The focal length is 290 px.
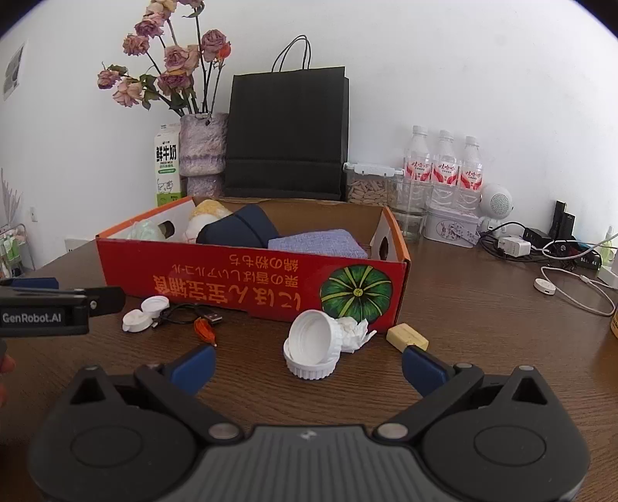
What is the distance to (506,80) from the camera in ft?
1.429

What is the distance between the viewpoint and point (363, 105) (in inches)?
21.98

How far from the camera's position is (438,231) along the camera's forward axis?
51.3 cm

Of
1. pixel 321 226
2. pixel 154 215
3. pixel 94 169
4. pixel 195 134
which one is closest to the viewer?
pixel 154 215

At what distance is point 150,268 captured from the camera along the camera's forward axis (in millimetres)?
257

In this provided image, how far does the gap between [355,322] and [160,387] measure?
0.579 ft

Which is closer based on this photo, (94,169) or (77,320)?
(77,320)

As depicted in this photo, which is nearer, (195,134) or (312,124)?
(312,124)

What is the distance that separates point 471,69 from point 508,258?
0.447 metres

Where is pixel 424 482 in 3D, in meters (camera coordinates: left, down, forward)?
(-0.020, 0.036, 0.039)

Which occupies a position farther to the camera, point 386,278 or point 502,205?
point 502,205

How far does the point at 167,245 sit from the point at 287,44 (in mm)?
610

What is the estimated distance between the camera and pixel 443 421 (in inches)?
2.18

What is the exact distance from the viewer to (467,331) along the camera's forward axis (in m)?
0.254

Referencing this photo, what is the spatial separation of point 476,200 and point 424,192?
15.5cm

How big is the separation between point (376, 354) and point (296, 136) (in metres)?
0.462

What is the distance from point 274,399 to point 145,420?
137 millimetres

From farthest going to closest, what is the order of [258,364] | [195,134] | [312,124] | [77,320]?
[195,134], [312,124], [258,364], [77,320]

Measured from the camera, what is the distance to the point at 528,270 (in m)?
0.412

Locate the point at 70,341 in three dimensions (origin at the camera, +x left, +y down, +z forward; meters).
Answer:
(0.233, 0.060, 0.202)

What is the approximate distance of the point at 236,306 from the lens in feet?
0.854

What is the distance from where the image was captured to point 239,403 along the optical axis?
174mm

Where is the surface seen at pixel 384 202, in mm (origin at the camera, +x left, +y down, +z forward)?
(-146, -150, 540)
